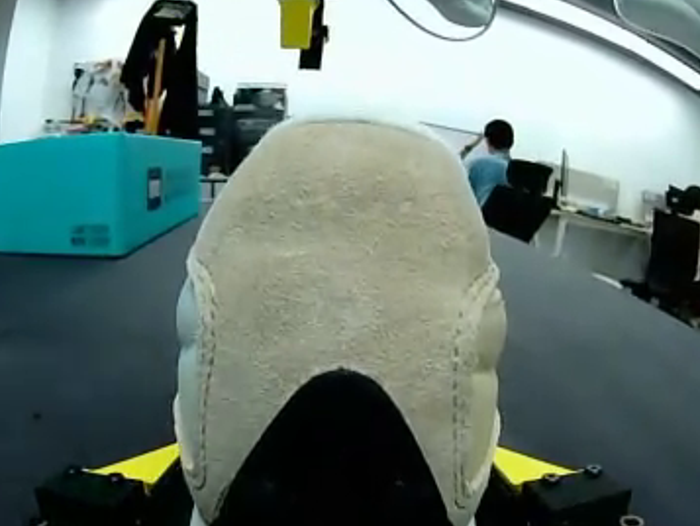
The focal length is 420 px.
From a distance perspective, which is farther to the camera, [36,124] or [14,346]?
[36,124]

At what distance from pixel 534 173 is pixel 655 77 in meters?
2.858

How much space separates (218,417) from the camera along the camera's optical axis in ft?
0.249

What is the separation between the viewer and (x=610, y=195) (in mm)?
3359

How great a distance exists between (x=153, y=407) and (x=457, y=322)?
6.17 inches

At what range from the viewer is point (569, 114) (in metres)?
3.149

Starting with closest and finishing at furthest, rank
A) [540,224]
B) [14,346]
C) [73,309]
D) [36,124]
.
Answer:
1. [14,346]
2. [73,309]
3. [540,224]
4. [36,124]

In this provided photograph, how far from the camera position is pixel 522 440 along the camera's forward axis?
0.570 ft

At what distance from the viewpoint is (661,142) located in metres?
3.250

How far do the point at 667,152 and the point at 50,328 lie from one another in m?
4.829

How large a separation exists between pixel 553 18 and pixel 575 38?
0.326 meters

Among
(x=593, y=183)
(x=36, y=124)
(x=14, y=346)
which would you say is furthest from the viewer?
(x=593, y=183)

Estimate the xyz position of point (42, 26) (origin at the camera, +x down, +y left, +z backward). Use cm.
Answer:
(-214.1, 264.1, -242.9)

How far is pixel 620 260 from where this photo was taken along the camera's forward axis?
360.3 cm

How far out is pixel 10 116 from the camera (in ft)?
7.686

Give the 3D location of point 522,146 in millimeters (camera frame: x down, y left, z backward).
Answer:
(-1000, -1456, -3203)

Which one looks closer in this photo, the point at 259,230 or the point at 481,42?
the point at 259,230

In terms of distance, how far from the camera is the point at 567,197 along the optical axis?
3.255m

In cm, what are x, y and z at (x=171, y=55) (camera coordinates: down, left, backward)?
(-127.0, 105.8, -212.0)

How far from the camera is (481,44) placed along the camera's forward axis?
2960mm

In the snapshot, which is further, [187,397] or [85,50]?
[85,50]

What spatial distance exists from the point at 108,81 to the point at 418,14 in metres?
2.565

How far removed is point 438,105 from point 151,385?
3.268 meters
